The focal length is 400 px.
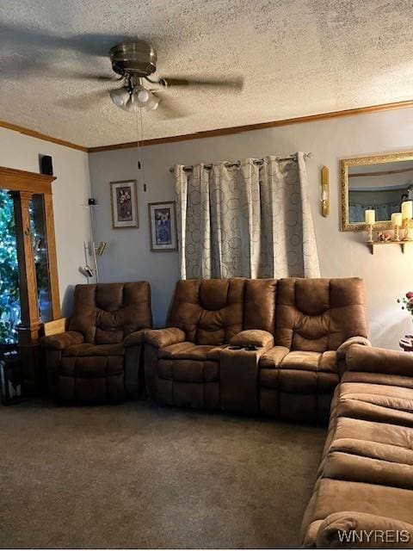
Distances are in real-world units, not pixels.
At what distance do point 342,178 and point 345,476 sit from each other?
2.84m

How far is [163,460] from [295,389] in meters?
1.05

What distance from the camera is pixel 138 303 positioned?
4051 millimetres

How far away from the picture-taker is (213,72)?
2.65m

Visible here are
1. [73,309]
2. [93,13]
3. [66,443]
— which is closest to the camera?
[93,13]

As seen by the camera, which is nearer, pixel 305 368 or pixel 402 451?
pixel 402 451

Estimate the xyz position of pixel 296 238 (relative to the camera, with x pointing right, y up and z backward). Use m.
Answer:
(0.86, 0.35, -3.84)

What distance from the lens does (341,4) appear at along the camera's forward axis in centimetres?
191

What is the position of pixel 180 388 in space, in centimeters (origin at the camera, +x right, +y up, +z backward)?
(-21, -91, -325)

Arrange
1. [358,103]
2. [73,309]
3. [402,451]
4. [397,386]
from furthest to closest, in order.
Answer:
[73,309]
[358,103]
[397,386]
[402,451]

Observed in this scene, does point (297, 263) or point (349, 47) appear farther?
point (297, 263)

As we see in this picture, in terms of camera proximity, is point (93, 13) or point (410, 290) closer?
point (93, 13)

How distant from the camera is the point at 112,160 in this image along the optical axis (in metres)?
4.57

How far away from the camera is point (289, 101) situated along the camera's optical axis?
3258 mm

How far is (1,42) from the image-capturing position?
2.13m

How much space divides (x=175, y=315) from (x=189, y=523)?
2.13 metres

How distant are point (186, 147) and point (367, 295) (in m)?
2.35

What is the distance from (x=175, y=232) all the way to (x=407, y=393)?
281 cm

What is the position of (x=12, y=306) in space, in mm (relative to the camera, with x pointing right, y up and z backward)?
(-1944, -315, -4035)

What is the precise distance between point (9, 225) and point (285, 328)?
280 cm

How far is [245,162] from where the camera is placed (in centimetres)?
389

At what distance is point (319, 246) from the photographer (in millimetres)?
3828

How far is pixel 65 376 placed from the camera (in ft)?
11.5
